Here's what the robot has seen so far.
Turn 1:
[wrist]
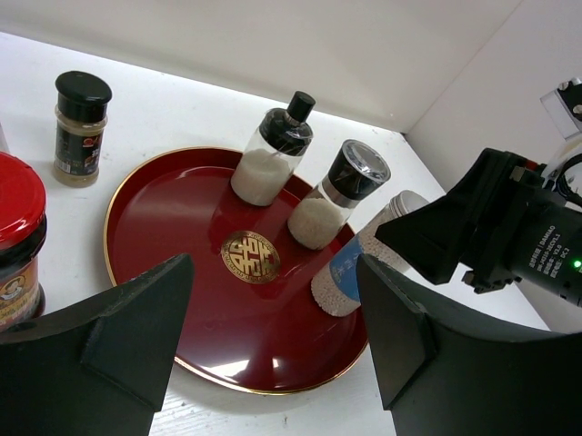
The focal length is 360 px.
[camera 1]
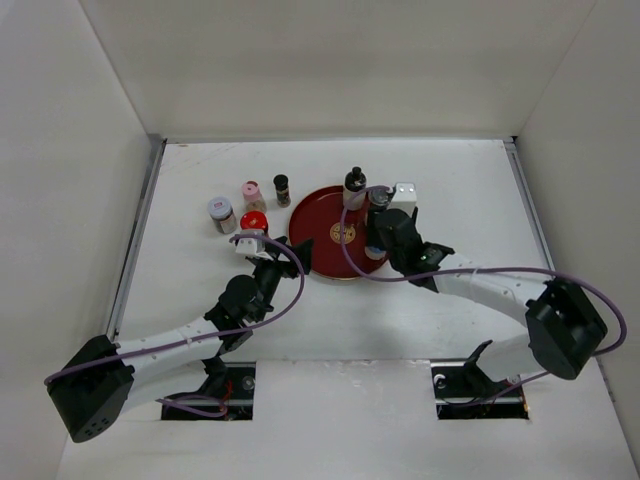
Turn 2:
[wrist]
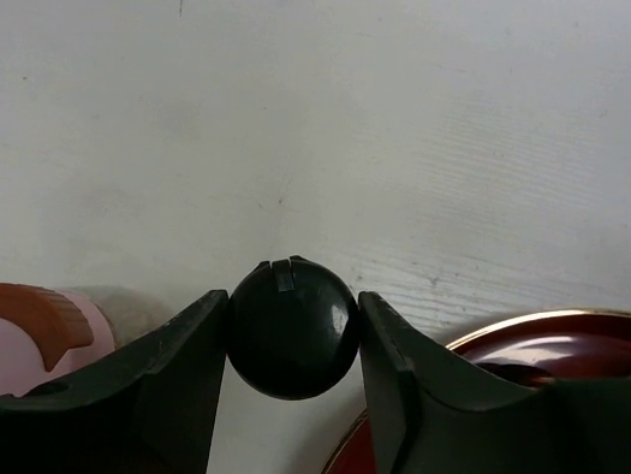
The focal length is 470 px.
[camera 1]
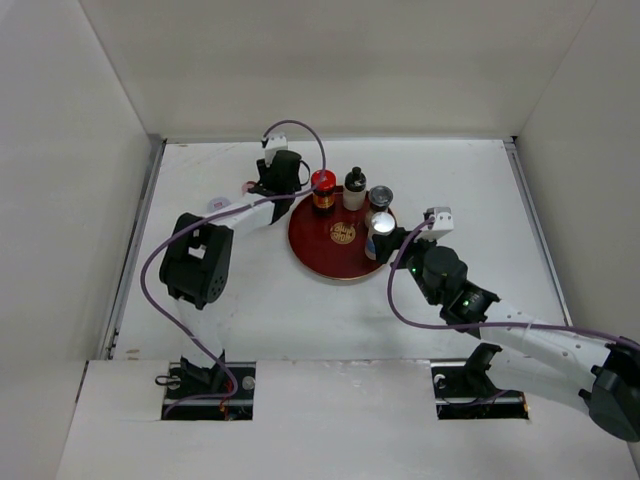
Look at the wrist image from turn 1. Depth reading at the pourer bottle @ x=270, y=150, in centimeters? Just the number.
38.9
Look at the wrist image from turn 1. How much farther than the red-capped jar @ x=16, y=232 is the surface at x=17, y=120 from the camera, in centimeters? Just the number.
20.5
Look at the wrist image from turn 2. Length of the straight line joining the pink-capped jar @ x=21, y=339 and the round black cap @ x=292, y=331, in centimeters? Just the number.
7.6
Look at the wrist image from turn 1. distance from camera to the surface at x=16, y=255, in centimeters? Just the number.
16.9
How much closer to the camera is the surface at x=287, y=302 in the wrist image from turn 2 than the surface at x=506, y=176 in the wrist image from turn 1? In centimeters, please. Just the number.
8.9
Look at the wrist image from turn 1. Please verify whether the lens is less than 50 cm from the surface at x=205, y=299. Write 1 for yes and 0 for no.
1
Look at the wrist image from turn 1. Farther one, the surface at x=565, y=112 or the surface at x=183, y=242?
surface at x=183, y=242
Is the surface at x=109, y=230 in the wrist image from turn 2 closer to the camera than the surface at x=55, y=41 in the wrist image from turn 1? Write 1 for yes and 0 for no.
1
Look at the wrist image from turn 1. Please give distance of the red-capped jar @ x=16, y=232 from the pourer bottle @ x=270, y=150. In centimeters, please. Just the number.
26.5
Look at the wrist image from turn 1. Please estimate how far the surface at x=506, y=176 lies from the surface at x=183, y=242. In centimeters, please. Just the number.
28.6
